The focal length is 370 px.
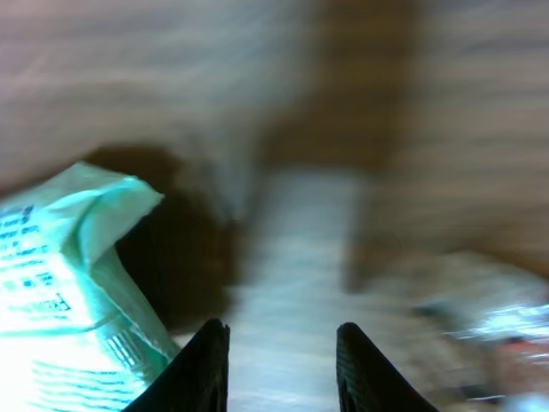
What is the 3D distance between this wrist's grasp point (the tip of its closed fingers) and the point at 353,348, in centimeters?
2.3

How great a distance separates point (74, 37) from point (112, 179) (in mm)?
31

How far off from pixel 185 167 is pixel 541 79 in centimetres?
7.9

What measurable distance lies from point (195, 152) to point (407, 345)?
0.085 m

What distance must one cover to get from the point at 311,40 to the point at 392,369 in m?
0.065

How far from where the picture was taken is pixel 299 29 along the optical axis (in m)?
0.072

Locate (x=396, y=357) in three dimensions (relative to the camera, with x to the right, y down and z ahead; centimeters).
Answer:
(3.9, 4.8, 11.6)

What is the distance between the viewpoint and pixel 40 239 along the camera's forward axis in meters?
0.084

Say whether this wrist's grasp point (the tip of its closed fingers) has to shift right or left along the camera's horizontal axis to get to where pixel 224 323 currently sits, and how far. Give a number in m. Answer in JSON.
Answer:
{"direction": "left", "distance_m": 0.020}

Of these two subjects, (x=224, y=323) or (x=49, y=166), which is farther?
(x=224, y=323)

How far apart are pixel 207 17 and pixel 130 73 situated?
0.021 meters

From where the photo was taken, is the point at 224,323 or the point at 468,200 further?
the point at 224,323

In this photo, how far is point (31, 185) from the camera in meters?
0.099

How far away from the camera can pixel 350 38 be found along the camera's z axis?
0.072m

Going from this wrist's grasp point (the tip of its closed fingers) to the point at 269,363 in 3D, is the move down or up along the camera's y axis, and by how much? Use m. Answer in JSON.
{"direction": "down", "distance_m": 0.018}

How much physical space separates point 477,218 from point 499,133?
0.022 meters

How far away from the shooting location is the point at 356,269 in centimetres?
10.0

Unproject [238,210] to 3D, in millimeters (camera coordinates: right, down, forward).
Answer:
(-9, 1, 95)

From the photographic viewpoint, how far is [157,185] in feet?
0.310

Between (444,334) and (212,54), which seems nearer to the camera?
(212,54)

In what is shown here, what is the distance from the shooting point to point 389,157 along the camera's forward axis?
0.272ft

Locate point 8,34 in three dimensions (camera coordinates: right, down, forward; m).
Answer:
(-0.056, -0.036, 0.080)

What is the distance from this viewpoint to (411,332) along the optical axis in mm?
110

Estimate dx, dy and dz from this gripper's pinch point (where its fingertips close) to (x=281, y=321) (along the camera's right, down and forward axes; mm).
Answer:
(-2, 1, 19)

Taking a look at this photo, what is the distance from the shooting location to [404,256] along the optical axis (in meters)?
0.096
